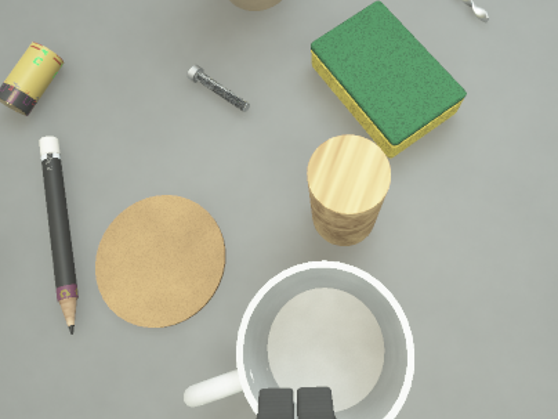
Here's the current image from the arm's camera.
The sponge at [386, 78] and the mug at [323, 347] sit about 7.1 inches from each other.
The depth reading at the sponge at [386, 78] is 13.0 inches.
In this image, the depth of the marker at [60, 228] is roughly 13.5 inches.
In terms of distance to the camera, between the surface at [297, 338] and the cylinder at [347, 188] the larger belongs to the surface at [297, 338].
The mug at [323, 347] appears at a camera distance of 12.5 inches.
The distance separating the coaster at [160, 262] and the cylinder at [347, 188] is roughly 5.9 inches.
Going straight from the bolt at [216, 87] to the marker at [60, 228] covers 5.7 inches.
